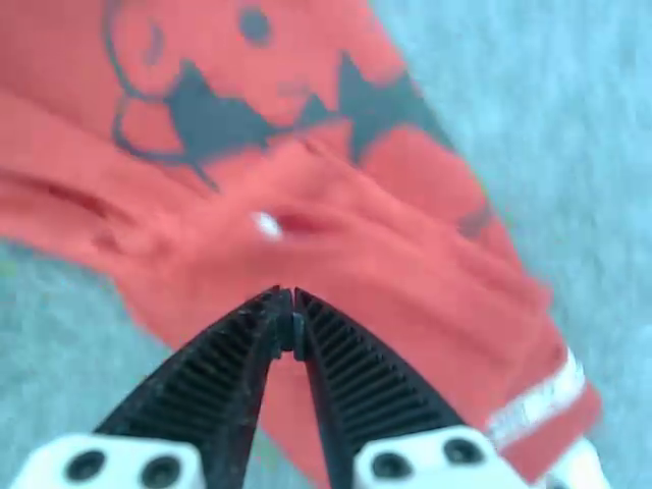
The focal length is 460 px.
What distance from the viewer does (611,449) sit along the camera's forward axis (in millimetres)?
202

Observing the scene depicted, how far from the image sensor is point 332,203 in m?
0.14

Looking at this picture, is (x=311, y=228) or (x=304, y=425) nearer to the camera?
(x=311, y=228)

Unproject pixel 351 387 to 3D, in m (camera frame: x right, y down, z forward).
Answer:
(0.007, 0.030, 0.095)

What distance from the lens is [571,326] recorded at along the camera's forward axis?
177 millimetres

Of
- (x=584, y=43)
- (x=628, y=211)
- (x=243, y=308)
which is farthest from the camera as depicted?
(x=628, y=211)

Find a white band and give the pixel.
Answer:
(541, 398)

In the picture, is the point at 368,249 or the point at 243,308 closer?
the point at 243,308

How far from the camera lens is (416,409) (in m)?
0.09

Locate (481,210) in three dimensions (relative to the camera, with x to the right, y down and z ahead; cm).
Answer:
(5.4, -1.0, 15.5)

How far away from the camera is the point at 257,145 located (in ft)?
0.46

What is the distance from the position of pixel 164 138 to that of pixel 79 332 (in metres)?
0.07

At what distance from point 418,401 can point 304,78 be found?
9.3 cm

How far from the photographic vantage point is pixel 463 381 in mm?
158

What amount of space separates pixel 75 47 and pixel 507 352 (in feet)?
0.53

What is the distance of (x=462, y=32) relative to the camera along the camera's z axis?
135 mm

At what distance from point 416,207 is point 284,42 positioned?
0.211ft

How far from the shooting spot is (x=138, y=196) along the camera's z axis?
0.14 meters
